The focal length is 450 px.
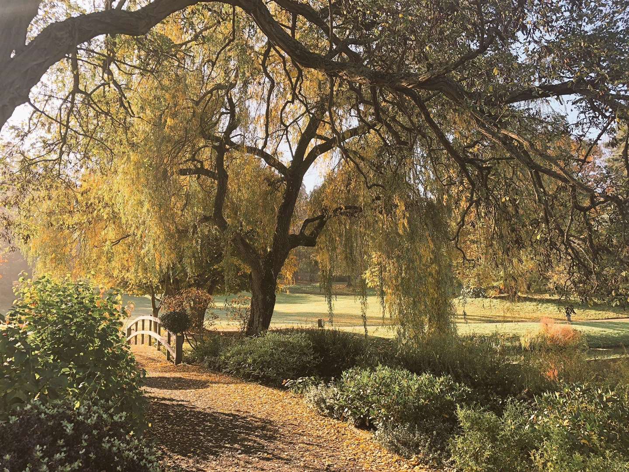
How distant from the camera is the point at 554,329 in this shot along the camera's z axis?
1240 centimetres

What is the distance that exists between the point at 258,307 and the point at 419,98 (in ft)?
24.3

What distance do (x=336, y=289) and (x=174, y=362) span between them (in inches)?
1134

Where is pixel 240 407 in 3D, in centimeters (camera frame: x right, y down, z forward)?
(-105, 245, 648)

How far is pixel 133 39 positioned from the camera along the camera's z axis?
21.5ft

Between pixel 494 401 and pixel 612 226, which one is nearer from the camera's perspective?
pixel 612 226

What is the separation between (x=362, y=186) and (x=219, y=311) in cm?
2145

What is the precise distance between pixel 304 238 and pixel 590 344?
449 inches

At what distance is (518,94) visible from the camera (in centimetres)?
464

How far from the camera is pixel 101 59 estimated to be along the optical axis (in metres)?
6.60

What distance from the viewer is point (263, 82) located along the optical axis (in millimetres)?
9172

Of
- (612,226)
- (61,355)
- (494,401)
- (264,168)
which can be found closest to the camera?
(61,355)

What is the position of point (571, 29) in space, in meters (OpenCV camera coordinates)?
(2.63, -2.11, 4.65)

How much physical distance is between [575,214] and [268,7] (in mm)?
7086

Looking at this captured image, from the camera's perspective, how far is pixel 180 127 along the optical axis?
28.2ft

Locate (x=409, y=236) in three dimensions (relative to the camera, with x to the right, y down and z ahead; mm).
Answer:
(1772, 12, 8430)

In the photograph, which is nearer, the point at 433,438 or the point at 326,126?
the point at 433,438

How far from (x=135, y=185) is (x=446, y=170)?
5.79 m

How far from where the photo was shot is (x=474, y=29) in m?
4.95

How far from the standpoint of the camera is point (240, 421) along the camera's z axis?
230 inches

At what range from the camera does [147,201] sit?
8.31 metres

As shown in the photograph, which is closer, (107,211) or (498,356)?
(498,356)

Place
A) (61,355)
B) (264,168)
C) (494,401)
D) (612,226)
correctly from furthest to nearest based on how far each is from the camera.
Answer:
(264,168) > (494,401) > (612,226) > (61,355)
